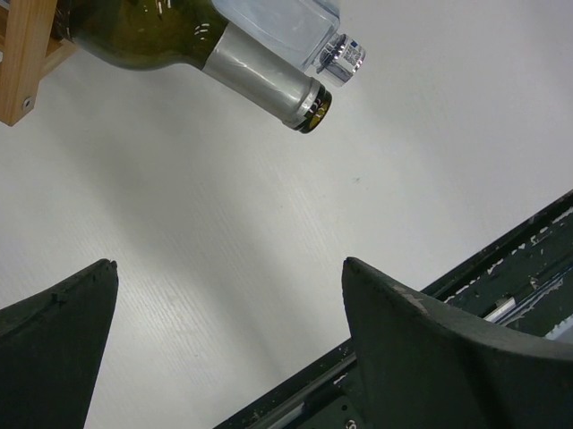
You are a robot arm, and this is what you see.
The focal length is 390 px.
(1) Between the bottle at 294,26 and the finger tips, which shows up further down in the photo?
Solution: the finger tips
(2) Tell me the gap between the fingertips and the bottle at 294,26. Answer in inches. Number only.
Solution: 7.8
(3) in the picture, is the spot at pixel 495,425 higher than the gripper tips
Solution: no
